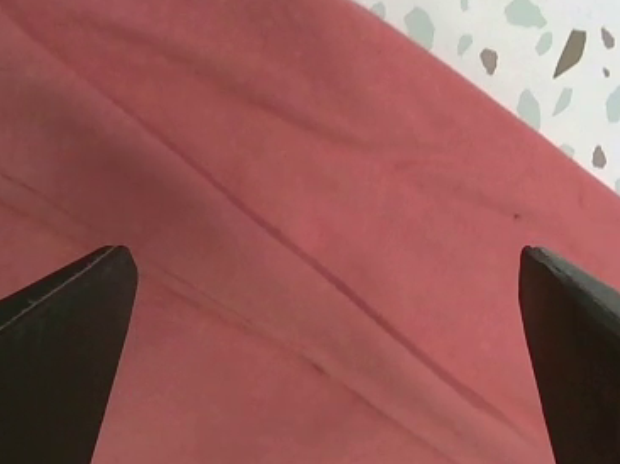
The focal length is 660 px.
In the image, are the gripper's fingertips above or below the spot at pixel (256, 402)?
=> Above.
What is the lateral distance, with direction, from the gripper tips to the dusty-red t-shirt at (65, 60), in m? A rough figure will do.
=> 0.09 m left.
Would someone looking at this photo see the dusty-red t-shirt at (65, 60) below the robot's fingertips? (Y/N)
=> N.
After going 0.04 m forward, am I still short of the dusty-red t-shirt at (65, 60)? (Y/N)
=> Y.
